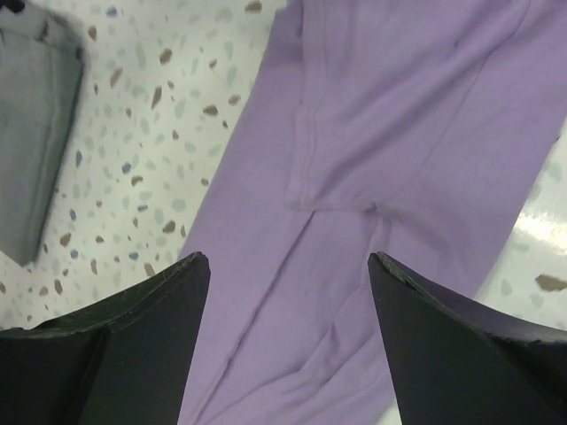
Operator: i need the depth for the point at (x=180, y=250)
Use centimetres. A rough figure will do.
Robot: 38
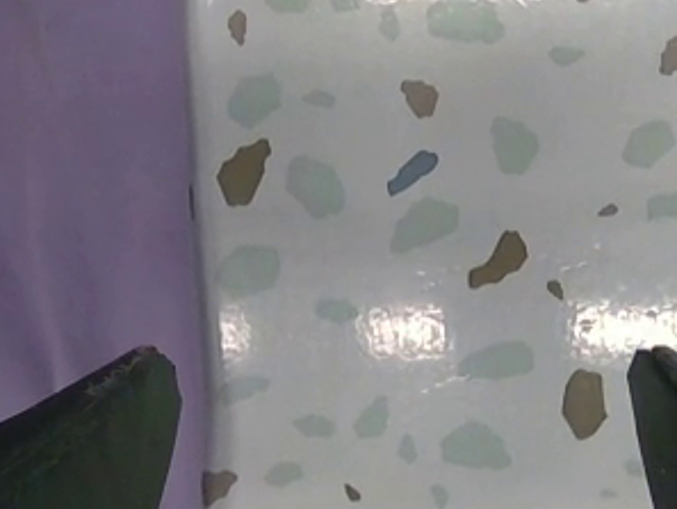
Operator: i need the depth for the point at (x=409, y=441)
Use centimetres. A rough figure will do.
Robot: 26
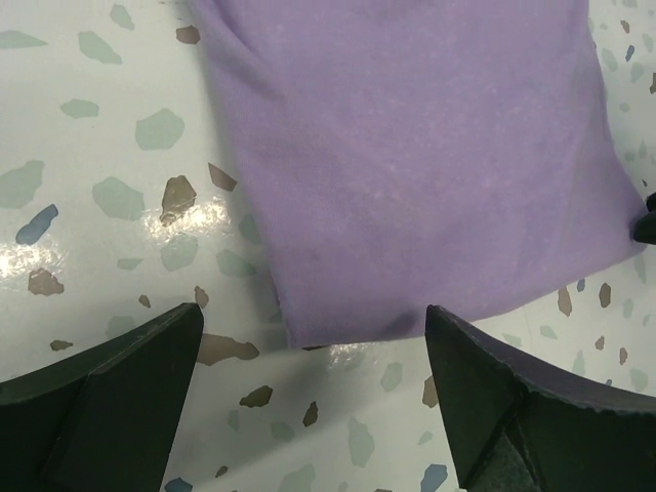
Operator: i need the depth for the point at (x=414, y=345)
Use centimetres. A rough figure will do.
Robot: 19
